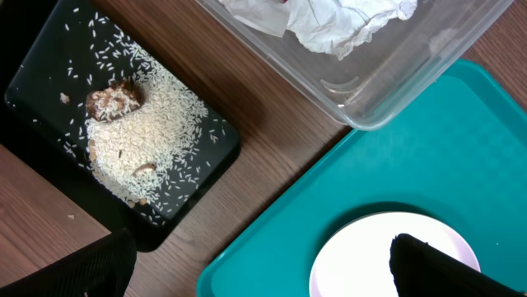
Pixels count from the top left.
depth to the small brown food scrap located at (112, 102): 0.284 m
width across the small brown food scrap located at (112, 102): 0.032 m
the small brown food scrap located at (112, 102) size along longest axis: 0.062 m
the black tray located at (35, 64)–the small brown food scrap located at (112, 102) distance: 0.118 m
